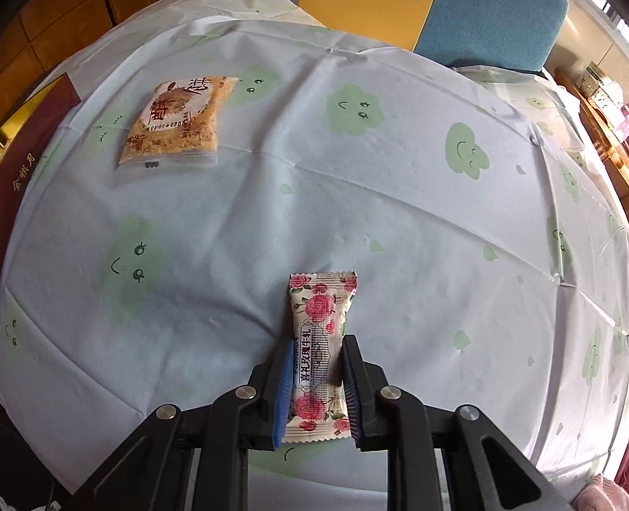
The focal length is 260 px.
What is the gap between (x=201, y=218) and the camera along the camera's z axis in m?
0.139

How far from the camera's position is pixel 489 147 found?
0.617 feet

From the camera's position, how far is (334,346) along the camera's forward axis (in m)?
0.109

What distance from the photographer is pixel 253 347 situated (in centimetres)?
11.9

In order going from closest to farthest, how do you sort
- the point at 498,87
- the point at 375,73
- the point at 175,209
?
the point at 175,209 → the point at 375,73 → the point at 498,87

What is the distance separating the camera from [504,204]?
0.167 m

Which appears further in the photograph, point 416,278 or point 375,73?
point 375,73

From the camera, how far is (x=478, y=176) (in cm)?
17.3

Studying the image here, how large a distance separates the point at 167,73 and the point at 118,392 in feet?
0.906

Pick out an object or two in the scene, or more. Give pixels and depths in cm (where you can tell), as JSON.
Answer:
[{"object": "crumb-filled clear packet", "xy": [176, 122]}, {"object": "rose-print candy packet", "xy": [321, 350], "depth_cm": 10.8}]

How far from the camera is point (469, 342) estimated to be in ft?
0.423

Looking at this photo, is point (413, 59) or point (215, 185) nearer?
point (215, 185)

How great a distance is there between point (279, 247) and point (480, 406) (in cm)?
15.3

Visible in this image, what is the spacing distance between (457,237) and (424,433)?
131 millimetres

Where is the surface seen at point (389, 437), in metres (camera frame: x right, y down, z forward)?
(0.022, 0.052, 0.061)

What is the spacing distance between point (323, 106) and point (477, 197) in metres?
0.135

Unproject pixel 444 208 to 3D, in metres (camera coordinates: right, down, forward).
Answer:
(0.086, -0.032, 0.158)

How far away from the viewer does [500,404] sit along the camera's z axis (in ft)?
0.377
